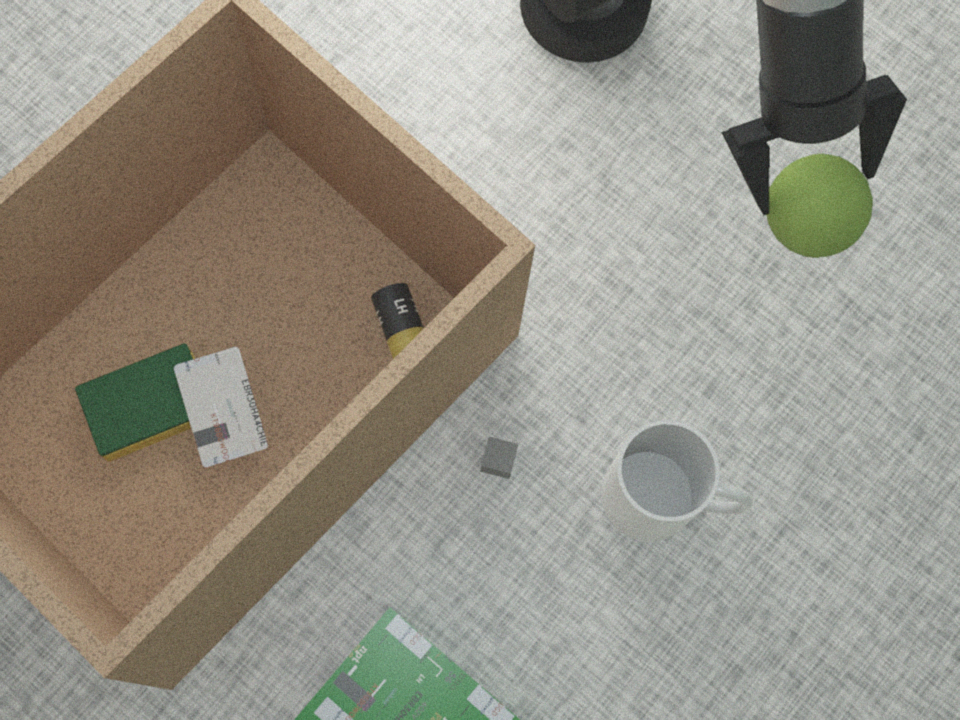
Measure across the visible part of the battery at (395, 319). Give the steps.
Real span ≈ 3.1 cm
Edge pixels: (381, 325), (417, 312)
Span in pixels = √((417 − 381)² + (325 − 312)²) = 38 px
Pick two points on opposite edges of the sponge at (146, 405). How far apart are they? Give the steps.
Real span ≈ 6.7 cm
Edge pixels: (130, 364), (160, 440)
Span in pixels = √((160 − 130)² + (440 − 364)²) = 82 px
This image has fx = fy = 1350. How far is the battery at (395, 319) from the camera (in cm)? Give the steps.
Depth = focal length × real span / span in pixels = 1350 × 3.1 / 38 = 110.1 cm
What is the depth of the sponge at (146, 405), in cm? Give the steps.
Depth = focal length × real span / span in pixels = 1350 × 6.7 / 82 = 110.3 cm
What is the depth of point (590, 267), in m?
1.163
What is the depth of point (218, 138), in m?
1.121
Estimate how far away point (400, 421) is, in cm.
100.6
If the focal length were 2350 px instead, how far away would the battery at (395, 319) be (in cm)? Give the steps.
Depth = focal length × real span / span in pixels = 2350 × 3.1 / 38 = 191.7 cm
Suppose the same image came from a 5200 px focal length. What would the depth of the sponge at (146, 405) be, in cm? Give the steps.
Depth = focal length × real span / span in pixels = 5200 × 6.7 / 82 = 424.9 cm
